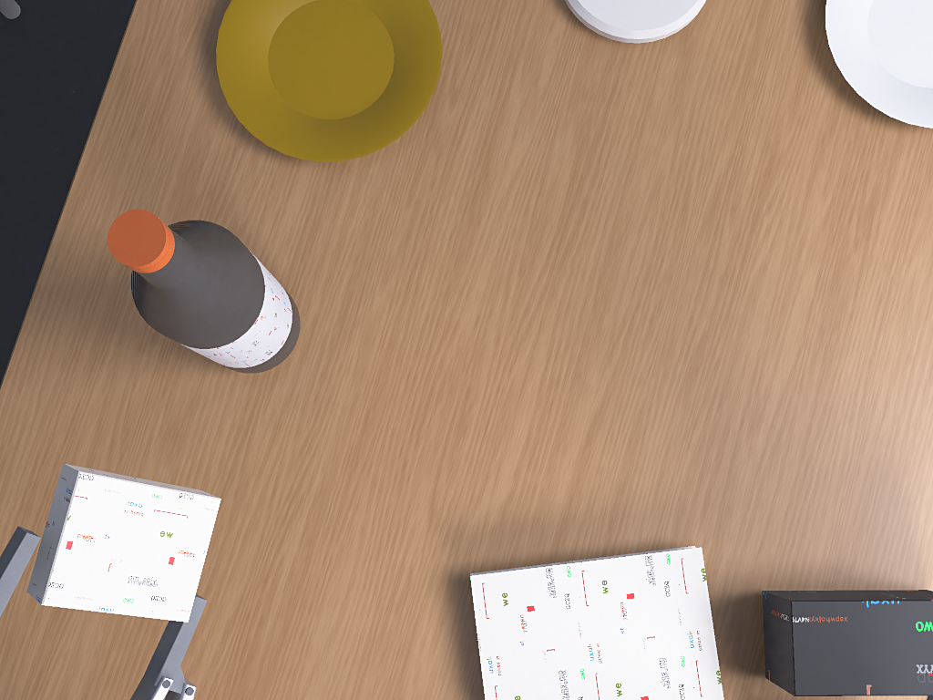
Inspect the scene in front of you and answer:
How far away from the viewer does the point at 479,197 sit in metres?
0.876

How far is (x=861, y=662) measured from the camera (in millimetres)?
757

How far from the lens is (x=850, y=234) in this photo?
872 millimetres

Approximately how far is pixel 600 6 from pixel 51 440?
1.796ft

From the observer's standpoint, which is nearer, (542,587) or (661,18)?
(542,587)

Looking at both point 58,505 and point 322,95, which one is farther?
point 322,95

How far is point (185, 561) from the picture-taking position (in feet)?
1.969

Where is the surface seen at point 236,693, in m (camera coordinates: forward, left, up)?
(0.829, 0.172, -0.257)

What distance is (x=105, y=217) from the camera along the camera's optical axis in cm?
87.5

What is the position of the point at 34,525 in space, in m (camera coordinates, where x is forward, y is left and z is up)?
(0.845, 0.330, -0.134)

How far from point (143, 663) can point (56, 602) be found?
0.293 m

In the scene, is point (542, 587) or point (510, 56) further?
point (510, 56)

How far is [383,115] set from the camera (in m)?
0.874

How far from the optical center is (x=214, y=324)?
0.665 meters

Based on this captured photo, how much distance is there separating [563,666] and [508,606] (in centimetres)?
5.8

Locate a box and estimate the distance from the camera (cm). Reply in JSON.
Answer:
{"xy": [849, 642], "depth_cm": 75.9}

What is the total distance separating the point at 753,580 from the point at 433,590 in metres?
0.243

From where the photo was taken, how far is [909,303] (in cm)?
86.5
